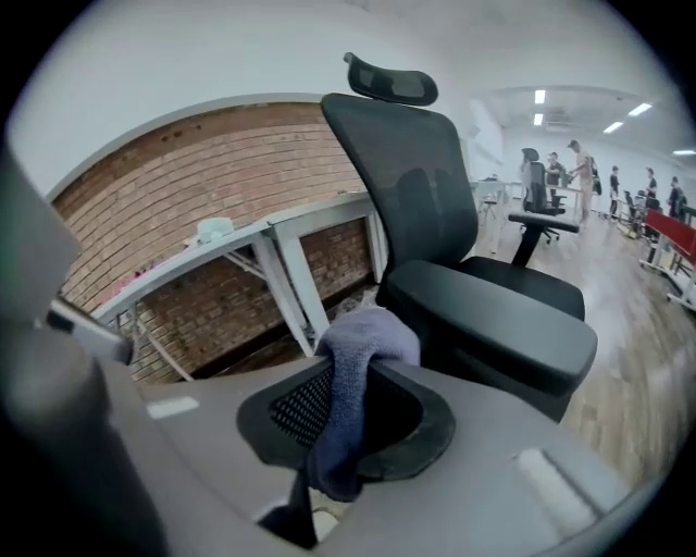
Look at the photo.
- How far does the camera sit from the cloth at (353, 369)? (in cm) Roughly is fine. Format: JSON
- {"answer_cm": 9}
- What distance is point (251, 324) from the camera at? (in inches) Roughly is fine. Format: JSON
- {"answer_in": 37}
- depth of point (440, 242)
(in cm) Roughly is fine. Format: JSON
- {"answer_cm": 43}
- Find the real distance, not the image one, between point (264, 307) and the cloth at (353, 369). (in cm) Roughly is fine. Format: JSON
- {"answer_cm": 103}
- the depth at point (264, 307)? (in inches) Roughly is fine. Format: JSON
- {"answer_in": 38}
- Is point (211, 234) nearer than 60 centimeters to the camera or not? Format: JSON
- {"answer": true}
